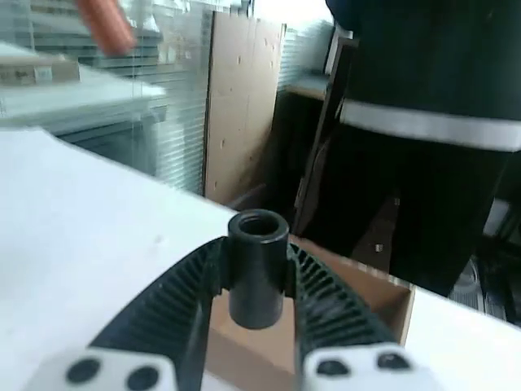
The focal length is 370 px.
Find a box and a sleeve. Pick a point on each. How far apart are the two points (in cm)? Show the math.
Box: pixel (383, 297), depth ≈ 36.6 cm
Sleeve: pixel (257, 273), depth ≈ 12.2 cm
Difference across the image ≈ 14.0 cm
Depth difference = 36.6 − 12.2 = 24.4 cm
Distance = √(difference across the image² + depth difference²) = √(14.0² + 24.4²) = 28.1 cm
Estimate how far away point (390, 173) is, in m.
0.83
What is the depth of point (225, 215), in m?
0.51
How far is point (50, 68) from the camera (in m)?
0.72
